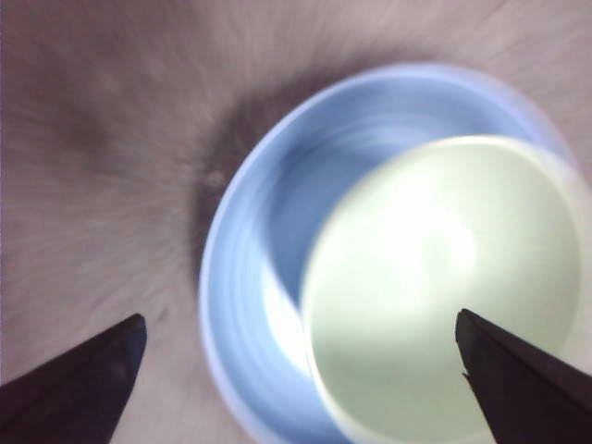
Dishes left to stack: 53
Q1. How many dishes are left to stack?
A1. There are 53 dishes left to stack.

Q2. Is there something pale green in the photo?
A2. Yes, there is.

Q3. From this vantage point, how far off is the plate @ (245, 277)?
A3. Around 20.1 cm.

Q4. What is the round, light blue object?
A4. A bowl or dish

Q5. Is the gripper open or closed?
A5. The gripper is open, with its two dark fingers apart.

